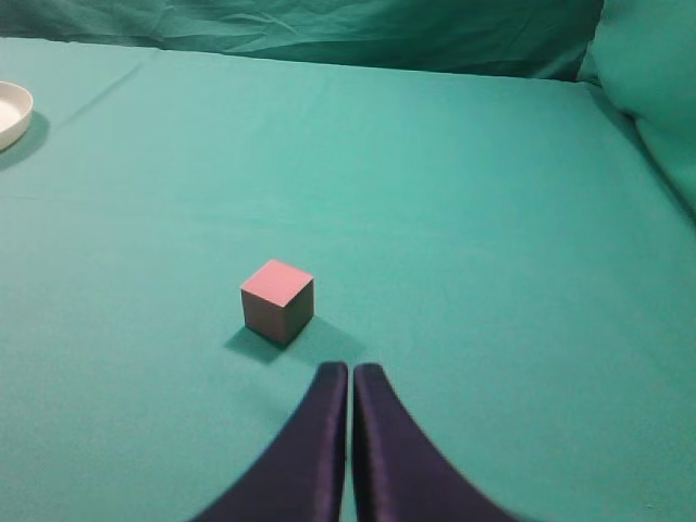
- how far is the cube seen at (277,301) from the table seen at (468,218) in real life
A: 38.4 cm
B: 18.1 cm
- B
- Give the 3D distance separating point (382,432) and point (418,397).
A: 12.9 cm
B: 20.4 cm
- B
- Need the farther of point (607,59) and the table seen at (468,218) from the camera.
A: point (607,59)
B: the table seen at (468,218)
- A
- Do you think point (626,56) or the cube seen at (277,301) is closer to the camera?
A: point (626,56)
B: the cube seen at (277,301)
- B
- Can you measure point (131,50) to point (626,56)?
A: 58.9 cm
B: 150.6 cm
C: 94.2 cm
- A
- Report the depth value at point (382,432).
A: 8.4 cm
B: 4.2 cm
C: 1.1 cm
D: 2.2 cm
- A
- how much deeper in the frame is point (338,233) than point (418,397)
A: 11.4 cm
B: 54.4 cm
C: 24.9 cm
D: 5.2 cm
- A
